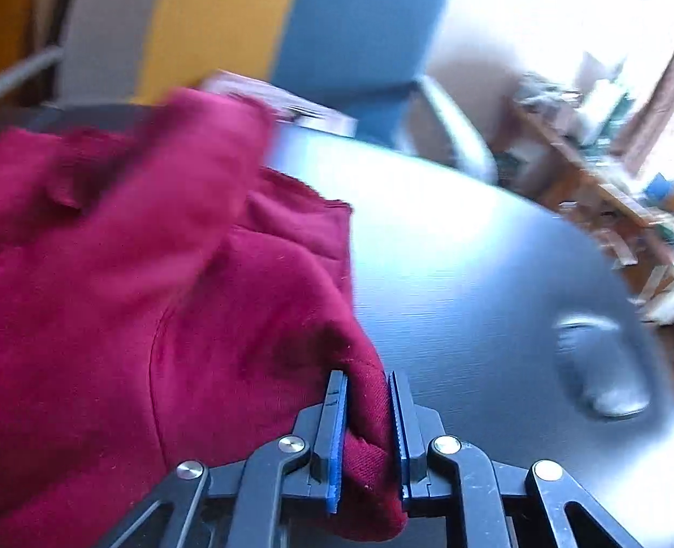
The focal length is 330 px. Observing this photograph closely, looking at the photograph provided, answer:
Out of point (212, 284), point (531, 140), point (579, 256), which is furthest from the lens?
point (531, 140)

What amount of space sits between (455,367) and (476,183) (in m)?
0.290

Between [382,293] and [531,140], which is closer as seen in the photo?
[382,293]

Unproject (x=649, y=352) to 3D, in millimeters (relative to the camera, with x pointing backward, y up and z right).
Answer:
(-292, -104, 426)

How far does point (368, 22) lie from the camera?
641 mm

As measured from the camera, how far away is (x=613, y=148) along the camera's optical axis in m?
0.762

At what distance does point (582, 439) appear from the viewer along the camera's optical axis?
18.7 cm

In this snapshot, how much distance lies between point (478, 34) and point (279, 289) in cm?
115.0

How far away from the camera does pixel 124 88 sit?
0.698 meters

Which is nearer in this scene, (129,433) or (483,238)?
(129,433)

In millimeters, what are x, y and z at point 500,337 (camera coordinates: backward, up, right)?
(-235, -49, 128)

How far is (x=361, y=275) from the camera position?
0.235m

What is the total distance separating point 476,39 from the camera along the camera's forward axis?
0.826 m

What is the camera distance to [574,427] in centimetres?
19.3

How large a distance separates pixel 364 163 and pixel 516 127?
1.029 metres

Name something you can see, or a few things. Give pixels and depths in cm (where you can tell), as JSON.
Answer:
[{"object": "sweater", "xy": [70, 292]}, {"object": "cluttered desk", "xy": [610, 173], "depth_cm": 76.1}, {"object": "table", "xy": [475, 292], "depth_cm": 25.9}]

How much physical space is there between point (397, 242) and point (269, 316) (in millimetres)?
156

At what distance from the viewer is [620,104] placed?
0.636 meters
